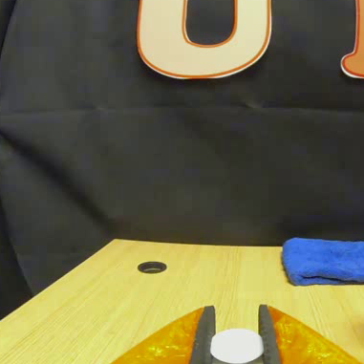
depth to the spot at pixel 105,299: 16.6 inches.
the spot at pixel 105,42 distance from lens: 22.5 inches.
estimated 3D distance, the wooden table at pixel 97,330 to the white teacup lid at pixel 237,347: 11.8 inches.
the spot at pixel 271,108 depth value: 21.5 inches.
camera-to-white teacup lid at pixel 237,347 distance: 4.1 inches.
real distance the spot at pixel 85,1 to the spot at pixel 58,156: 15.8 inches.
